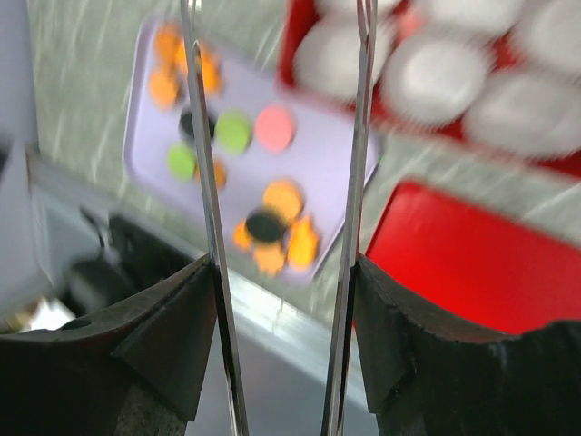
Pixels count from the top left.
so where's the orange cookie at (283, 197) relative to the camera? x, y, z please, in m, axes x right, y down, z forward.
(-0.015, -0.021, 0.401)
